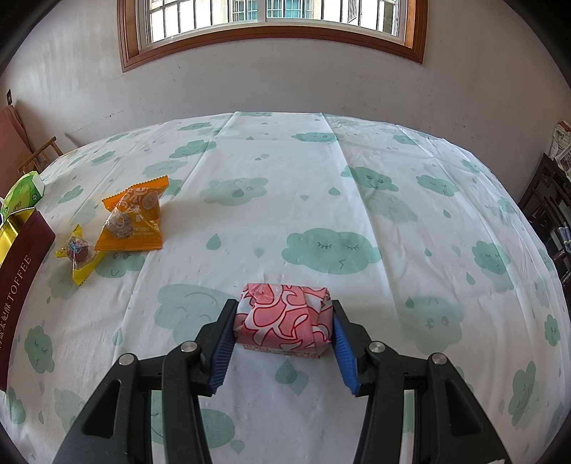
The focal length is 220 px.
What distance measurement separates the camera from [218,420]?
0.084 metres

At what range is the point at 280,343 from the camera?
95 mm

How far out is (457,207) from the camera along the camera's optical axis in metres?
0.200

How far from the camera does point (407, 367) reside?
65mm

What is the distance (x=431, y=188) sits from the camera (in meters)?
0.220

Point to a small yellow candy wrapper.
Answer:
(79, 250)

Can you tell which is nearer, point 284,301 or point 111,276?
point 284,301

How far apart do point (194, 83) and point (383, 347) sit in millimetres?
1196

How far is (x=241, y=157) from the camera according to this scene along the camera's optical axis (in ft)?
0.811

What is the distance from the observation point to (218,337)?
83mm

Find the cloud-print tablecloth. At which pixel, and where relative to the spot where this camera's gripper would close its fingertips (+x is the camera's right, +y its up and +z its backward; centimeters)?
(321, 200), offset (3.5, 7.8, -6.4)

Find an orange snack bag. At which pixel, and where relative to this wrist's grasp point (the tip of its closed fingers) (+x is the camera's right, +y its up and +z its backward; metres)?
(136, 216), offset (-0.120, 0.061, -0.021)

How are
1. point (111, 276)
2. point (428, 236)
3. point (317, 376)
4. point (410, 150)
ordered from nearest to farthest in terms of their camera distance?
1. point (317, 376)
2. point (111, 276)
3. point (428, 236)
4. point (410, 150)

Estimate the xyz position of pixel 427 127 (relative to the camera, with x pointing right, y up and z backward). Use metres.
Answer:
(0.787, 0.642, -0.856)

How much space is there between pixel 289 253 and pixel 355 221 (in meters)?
0.065

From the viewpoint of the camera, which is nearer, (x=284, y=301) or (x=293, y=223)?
(x=284, y=301)

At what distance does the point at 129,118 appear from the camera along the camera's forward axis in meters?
0.890

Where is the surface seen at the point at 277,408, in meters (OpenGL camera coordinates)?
(-0.002, -0.083, -0.090)

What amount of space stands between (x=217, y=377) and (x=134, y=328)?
0.277 ft

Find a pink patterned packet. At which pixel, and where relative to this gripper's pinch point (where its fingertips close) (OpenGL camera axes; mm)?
(284,316), offset (0, 4, 31)

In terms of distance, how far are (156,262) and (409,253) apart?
19.8 centimetres
